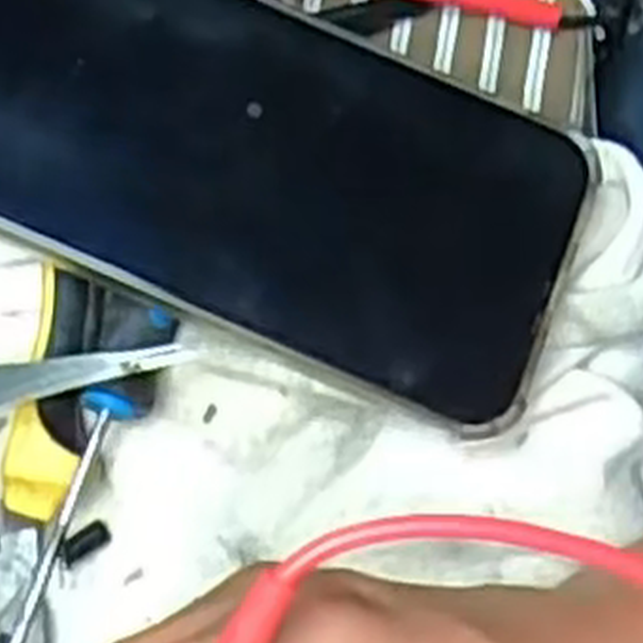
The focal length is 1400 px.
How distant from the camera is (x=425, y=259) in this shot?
1.044 ft

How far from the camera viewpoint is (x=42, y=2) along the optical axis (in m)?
0.309

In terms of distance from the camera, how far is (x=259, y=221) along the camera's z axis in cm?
31.2

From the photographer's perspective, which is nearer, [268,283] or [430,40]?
[268,283]

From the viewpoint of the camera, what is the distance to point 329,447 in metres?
0.326

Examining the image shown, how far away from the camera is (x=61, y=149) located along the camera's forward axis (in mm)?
308

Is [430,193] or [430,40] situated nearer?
[430,193]

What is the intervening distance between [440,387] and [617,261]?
0.064m

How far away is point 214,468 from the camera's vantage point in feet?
1.054

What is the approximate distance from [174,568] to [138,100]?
107 mm

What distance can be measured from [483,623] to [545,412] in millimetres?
76

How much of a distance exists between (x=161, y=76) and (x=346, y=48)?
0.045 m

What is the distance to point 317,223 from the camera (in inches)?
12.46

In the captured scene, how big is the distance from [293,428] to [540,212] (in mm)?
76

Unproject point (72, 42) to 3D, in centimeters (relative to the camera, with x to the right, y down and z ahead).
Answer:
(-5.7, -6.3, 31.1)

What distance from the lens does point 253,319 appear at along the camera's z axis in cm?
30.5

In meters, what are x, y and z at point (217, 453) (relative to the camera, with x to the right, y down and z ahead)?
(-0.024, 0.030, 0.321)

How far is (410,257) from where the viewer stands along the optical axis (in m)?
0.318

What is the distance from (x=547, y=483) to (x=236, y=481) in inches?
2.80

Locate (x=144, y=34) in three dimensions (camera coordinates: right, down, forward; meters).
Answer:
(-0.041, -0.066, 0.316)
